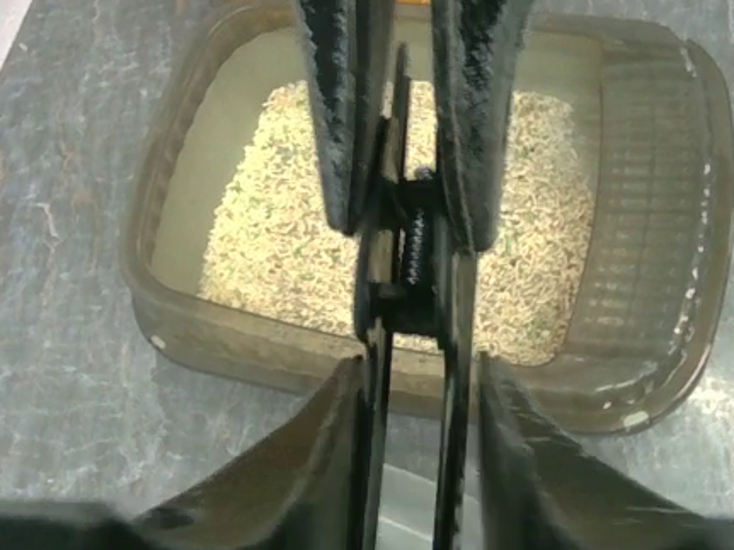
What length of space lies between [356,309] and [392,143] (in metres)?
0.027

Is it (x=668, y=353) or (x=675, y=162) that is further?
(x=675, y=162)

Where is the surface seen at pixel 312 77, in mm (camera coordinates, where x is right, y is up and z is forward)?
(-6, 24, 91)

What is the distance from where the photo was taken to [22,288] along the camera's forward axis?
0.595 metres

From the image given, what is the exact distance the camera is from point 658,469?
411mm

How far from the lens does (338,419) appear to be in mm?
109

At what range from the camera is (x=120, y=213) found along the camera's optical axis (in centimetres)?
59.3

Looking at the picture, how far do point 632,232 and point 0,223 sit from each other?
501 millimetres

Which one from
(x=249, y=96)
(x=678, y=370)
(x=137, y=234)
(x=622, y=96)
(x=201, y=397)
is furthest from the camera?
(x=249, y=96)

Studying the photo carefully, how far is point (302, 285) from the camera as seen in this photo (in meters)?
0.514

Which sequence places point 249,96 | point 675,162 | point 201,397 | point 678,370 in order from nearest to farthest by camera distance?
point 678,370, point 675,162, point 201,397, point 249,96

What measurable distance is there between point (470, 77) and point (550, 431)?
0.161 feet

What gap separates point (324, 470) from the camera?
3.55 inches

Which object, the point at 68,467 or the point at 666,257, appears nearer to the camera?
the point at 666,257

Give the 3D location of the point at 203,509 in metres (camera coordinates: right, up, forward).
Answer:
(-0.017, -0.024, 0.077)

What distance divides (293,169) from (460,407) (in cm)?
44.5

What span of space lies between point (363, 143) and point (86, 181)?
56.8 centimetres

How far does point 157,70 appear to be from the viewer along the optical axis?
25.06 inches

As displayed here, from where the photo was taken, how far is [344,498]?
104mm

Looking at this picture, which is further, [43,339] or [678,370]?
[43,339]

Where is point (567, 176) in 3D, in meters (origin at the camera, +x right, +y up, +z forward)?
(0.136, 0.067, 0.488)

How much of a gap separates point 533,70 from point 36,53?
1.494 ft

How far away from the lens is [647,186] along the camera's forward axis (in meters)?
0.396
